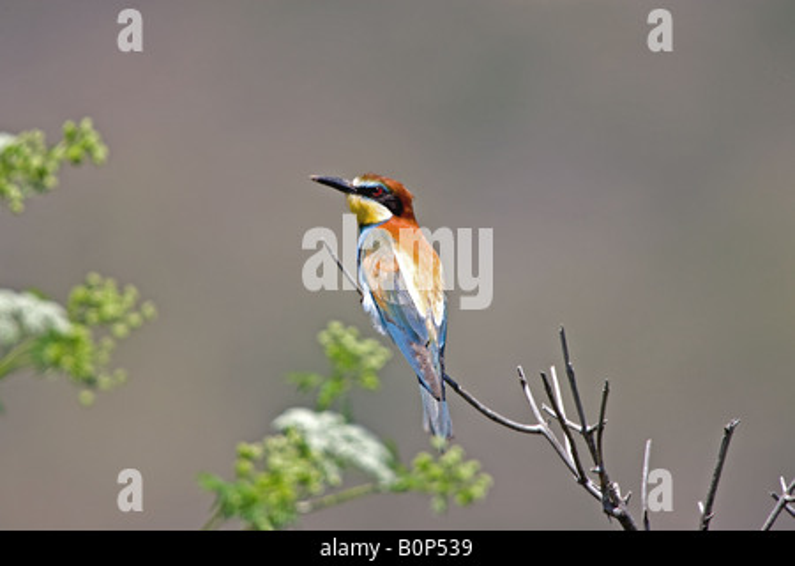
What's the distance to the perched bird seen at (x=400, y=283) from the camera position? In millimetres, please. Approximately 1326 millimetres.
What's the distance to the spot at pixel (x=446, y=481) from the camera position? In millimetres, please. Approximately 1100 millimetres.
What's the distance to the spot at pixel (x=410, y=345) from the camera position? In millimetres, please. Approximately 1258 millimetres.
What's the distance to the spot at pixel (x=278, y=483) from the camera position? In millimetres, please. Approximately 1015 millimetres.
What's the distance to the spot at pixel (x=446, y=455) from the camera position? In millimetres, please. Approximately 1103 millimetres.
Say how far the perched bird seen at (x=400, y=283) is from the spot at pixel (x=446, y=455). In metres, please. Close to 0.253 metres.
